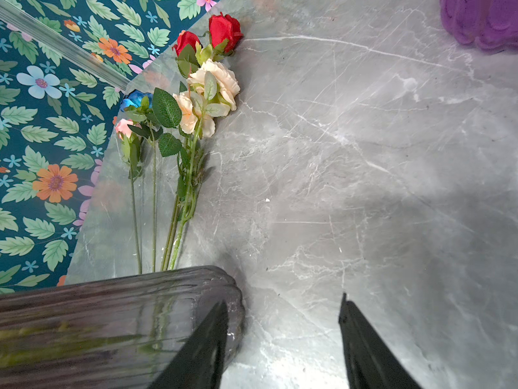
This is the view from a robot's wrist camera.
tool tip to the purple vase at x=495, y=23: 229 mm
